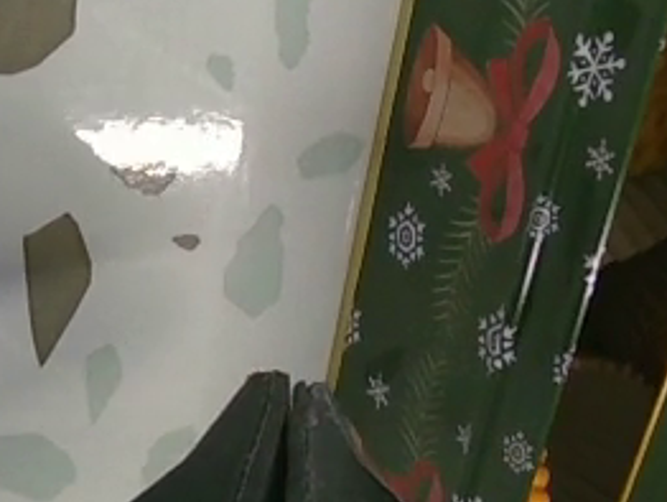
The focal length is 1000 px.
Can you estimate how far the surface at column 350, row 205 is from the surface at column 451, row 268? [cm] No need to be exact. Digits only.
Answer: 3
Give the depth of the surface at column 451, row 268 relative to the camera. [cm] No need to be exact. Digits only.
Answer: 17
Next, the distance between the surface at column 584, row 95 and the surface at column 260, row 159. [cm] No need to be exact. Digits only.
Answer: 6
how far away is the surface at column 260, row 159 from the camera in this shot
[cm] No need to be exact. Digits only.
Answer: 17
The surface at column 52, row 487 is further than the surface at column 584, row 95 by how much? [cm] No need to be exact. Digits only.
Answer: 4
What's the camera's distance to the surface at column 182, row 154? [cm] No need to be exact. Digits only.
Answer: 17
